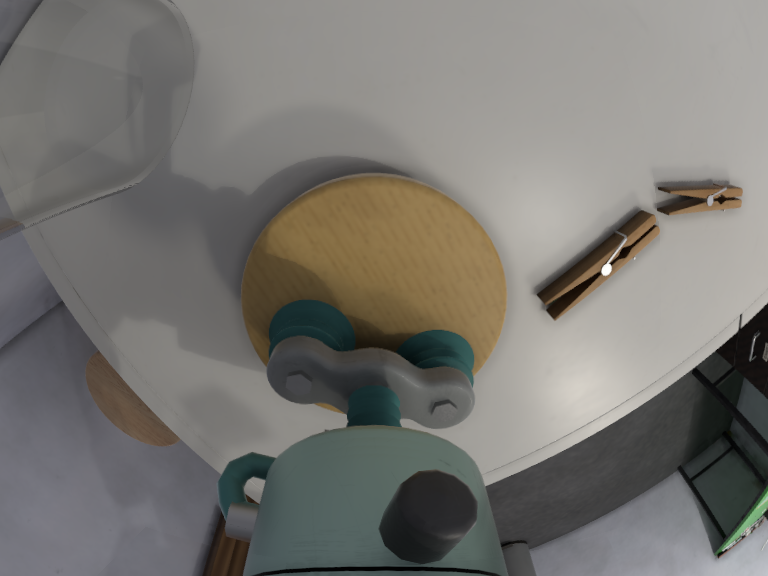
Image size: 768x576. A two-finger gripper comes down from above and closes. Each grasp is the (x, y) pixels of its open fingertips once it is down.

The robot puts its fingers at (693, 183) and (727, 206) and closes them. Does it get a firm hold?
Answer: No

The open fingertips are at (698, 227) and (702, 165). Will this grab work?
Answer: Yes

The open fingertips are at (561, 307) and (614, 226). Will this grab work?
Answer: No

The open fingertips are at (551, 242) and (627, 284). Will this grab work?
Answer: Yes

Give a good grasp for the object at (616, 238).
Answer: [[585, 232], [610, 287]]

